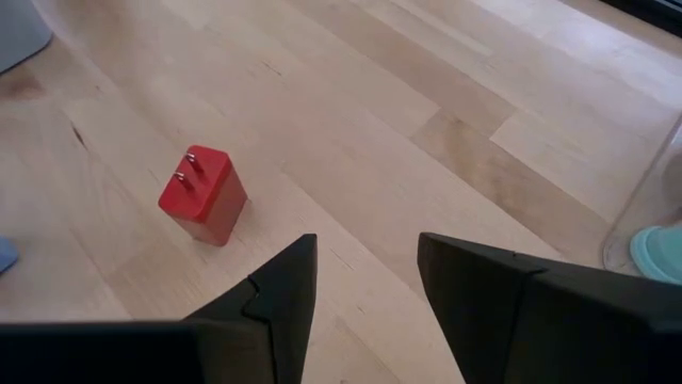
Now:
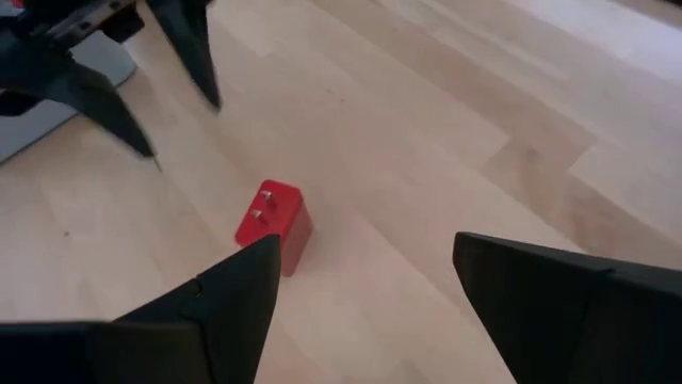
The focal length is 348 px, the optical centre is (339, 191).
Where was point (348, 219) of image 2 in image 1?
[283, 187]
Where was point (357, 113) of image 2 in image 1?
[293, 85]
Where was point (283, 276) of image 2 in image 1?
[217, 246]
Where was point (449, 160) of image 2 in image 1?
[381, 130]
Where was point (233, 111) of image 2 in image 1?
[161, 81]
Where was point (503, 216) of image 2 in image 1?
[431, 181]
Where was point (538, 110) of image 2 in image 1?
[465, 83]
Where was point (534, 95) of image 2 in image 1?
[461, 69]
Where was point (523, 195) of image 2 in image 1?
[449, 162]
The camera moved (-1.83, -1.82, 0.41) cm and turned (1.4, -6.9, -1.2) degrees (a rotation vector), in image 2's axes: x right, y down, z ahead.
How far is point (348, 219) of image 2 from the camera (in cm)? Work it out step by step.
Same point in image 1: (283, 187)
Lens distortion: small
Without the rotation = (283, 187) rotated by (-1.4, 6.9, 1.2) degrees = (325, 195)
Shift in y = 195 − 219 = -24 px
Pixels from centre = 195 − 191 = 4 px
Depth = (focal length × move down − pixels from centre × move ahead) ÷ shift = (348 × (-1.82) − 4 × 0.41) ÷ (-24) = (-633.36 − 1.64) ÷ (-24) = -635 ÷ (-24) = 26.5 cm
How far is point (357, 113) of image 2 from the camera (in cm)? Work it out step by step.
Same point in image 1: (293, 85)
Lens distortion: small
Without the rotation = (293, 85) rotated by (-1.4, 6.9, 1.2) degrees = (337, 95)
Shift in x = 337 − 357 = -20 px
Pixels from centre = 337 − 339 = -2 px
Depth = (focal length × move right − pixels from centre × move ahead) ÷ shift = (348 × (-1.83) − (-2) × 0.41) ÷ (-20) = (-636.84 − (-0.82)) ÷ (-20) = -636.02 ÷ (-20) = 31.8 cm
